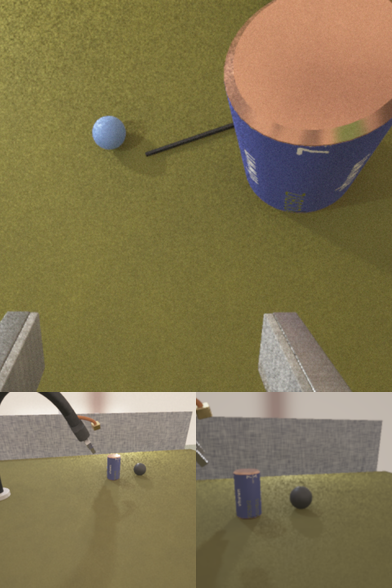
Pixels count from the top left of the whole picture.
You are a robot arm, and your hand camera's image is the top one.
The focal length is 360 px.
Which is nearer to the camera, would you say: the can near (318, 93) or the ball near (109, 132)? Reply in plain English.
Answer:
Looking at the can near (318, 93) and the ball near (109, 132), what sits nearer the lens is the can.
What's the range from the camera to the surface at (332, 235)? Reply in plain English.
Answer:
The surface at (332, 235) has a depth from the camera of 23.8 centimetres.
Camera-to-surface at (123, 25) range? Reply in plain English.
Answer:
From where the picture was taken, the surface at (123, 25) is about 31.3 centimetres away.
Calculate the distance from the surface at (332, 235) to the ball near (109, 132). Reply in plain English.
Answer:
The actual distance between the surface at (332, 235) and the ball near (109, 132) is close to 16.5 centimetres.
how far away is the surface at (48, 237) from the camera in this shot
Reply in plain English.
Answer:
Measured from the camera, the surface at (48, 237) is 27.6 centimetres away.
